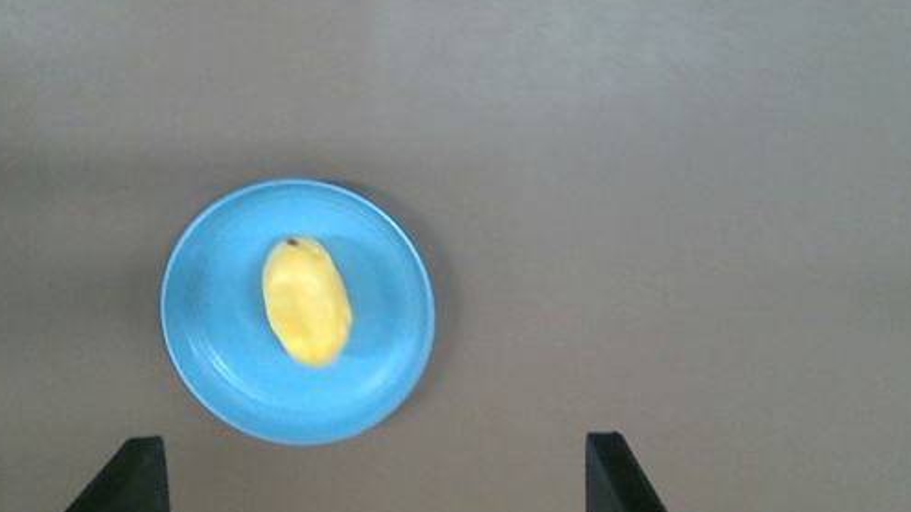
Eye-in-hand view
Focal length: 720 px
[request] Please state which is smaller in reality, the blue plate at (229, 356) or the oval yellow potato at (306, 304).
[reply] The oval yellow potato
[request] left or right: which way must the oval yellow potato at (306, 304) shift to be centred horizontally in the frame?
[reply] Right
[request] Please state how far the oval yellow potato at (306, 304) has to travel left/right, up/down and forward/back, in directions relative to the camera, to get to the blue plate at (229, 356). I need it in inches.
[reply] Left: 2.7in, down: 2.0in and forward: 2.7in
